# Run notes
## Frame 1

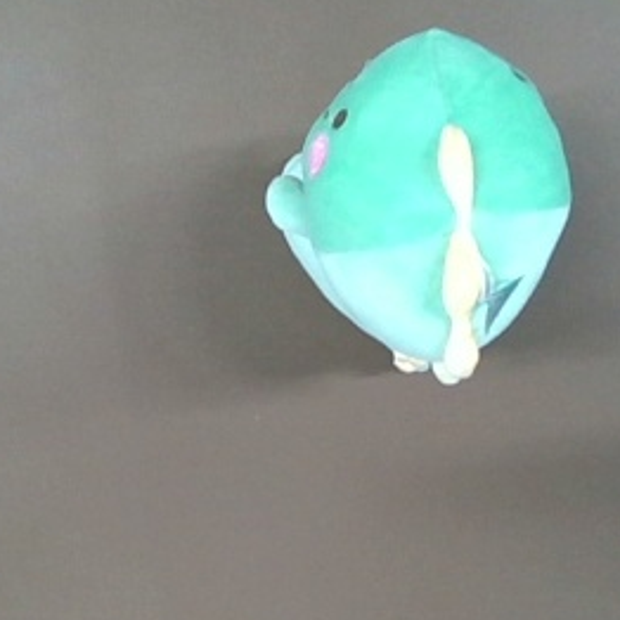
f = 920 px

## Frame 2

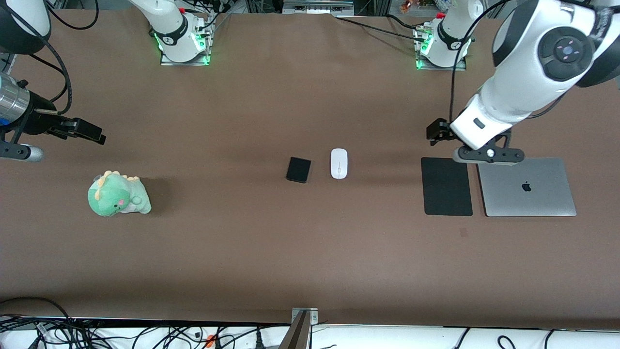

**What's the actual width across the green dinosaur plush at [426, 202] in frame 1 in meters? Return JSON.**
{"estimate_m": 0.10}

